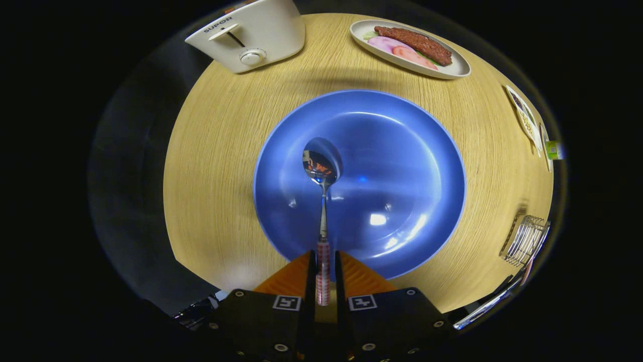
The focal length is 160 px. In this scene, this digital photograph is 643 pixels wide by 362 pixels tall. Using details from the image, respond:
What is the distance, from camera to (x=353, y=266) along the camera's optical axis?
11.1cm

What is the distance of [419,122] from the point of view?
0.131 meters

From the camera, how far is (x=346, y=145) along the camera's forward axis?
0.157 m

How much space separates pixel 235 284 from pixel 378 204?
11.09 inches

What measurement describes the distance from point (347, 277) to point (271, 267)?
14.5 cm

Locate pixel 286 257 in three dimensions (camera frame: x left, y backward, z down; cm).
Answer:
(4.0, -14.8, 8.0)

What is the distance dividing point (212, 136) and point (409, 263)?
0.314 meters

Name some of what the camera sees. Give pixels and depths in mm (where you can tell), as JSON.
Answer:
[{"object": "white toaster", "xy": [251, 32]}, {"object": "tabletop", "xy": [221, 151], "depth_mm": 190}, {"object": "blue plate", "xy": [402, 151], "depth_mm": 149}]

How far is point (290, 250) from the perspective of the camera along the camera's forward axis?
15.6 cm

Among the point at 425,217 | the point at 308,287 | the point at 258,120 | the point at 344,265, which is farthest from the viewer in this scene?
the point at 258,120

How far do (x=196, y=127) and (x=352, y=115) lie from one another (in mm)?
254

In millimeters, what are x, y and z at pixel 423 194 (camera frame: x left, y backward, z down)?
(-100, -148, 8)

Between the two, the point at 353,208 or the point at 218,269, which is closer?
the point at 353,208

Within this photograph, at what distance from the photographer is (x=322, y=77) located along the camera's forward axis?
0.164 metres

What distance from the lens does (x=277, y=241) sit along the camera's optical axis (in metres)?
0.153

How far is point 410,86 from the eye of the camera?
148 millimetres

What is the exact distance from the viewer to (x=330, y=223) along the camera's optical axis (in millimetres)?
165

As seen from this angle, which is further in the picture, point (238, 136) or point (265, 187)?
point (238, 136)
